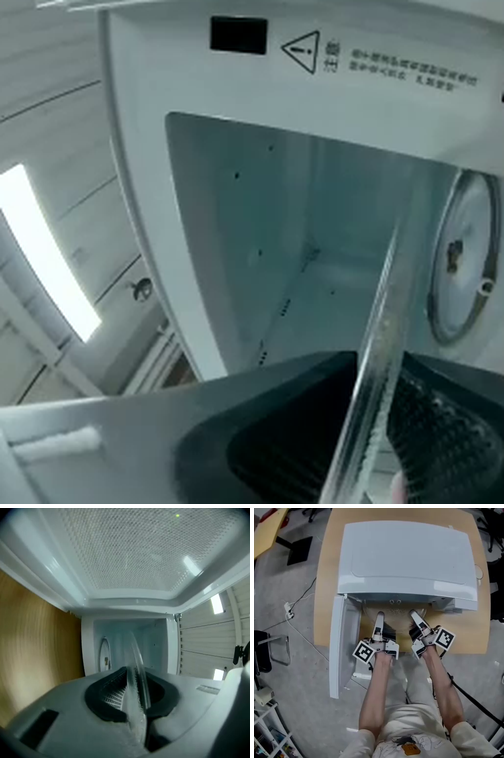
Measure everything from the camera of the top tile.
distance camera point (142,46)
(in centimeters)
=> roughly 10.5 cm
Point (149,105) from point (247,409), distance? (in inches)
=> roughly 4.6 in
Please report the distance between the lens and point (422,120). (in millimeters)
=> roughly 75 mm
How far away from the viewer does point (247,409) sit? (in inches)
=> roughly 3.0 in
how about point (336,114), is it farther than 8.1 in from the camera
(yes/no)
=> no
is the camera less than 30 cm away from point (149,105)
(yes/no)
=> yes
